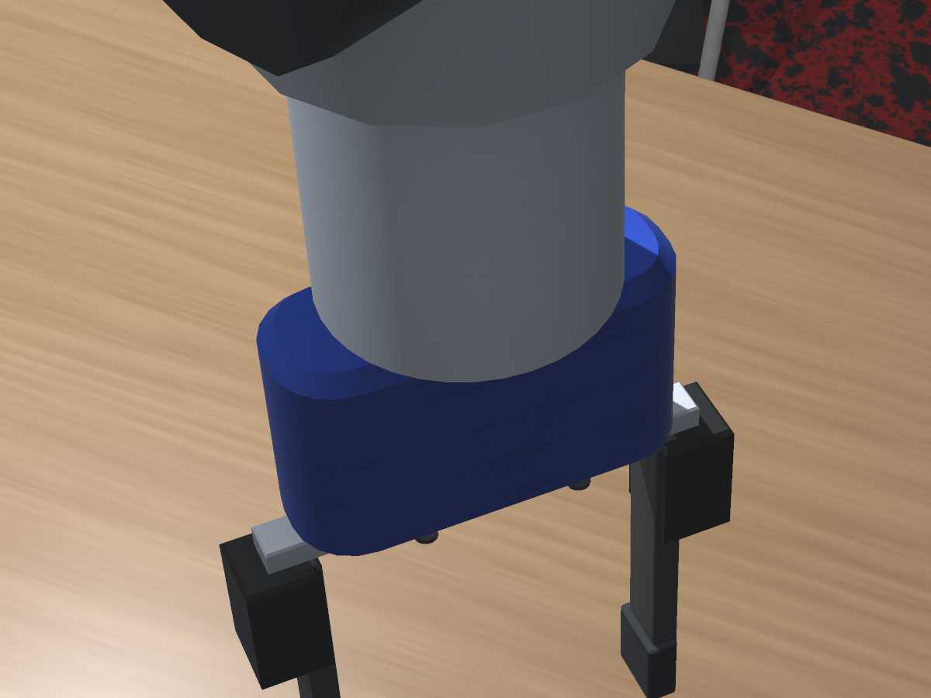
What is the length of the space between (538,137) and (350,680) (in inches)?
19.02

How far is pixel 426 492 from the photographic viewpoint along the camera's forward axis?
1.427 feet

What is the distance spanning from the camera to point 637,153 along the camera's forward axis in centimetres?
95.3

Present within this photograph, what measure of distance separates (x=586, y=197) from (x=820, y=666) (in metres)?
0.481

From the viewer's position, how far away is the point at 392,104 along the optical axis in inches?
13.72

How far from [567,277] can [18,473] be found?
0.511 metres

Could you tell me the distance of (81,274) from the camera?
2.994 feet

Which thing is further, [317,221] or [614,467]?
[614,467]

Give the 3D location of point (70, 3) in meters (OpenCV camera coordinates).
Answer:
(-0.176, -0.154, 0.989)

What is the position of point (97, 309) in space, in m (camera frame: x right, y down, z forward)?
(-0.150, -0.016, 0.904)

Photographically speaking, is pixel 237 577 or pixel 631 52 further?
pixel 237 577

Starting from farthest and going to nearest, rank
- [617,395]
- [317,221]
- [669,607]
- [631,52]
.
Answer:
[669,607]
[617,395]
[317,221]
[631,52]

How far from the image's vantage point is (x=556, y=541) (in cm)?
85.4

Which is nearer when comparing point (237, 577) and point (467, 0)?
point (467, 0)

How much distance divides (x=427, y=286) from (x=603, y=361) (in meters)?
0.057

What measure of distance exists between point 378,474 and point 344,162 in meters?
0.076

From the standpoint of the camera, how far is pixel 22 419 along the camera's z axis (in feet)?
2.873

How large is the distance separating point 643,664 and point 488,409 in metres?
0.120

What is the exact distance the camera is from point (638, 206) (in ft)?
3.079

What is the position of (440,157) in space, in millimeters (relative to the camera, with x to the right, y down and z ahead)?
(-4, -32, 366)

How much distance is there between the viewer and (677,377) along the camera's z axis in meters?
0.894

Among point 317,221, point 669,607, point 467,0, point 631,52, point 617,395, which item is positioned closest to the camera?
point 467,0

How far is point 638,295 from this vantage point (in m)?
0.424
